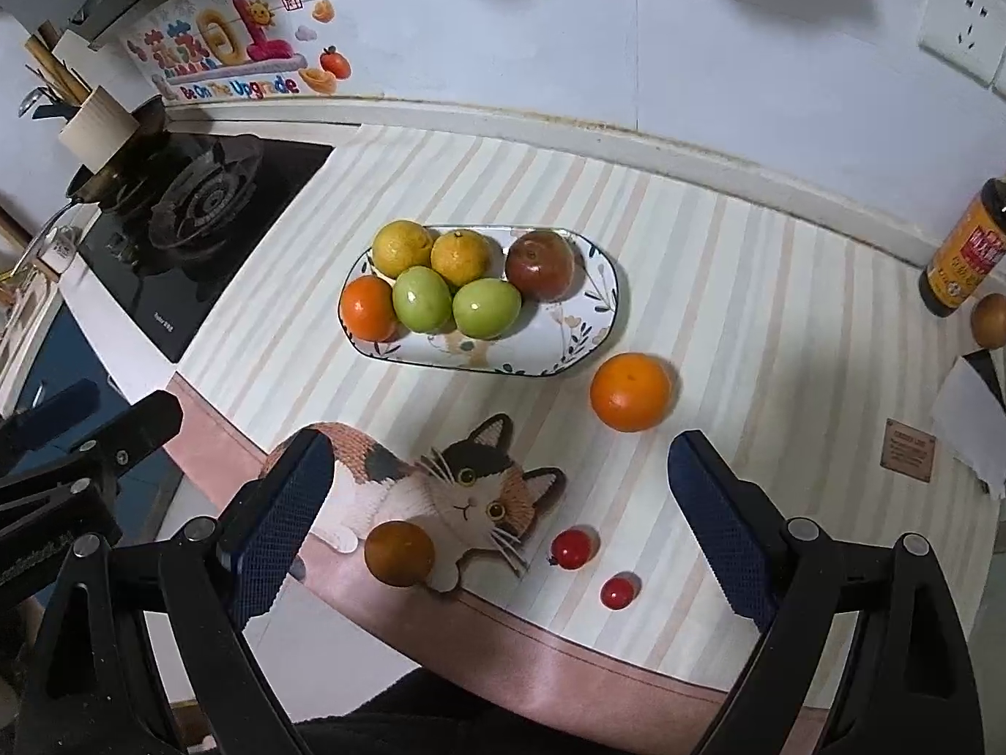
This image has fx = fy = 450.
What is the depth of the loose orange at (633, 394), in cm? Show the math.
Real size ~ 6.3 cm
Edges: (633, 352), (633, 432)
Apparent size = 432 - 352 = 80 px
Distance from the camera = focal length * real size / apparent size = 450 * 6.3 / 80 = 35.4 cm
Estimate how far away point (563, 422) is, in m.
0.379
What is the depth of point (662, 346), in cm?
39.6
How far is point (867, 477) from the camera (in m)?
0.287
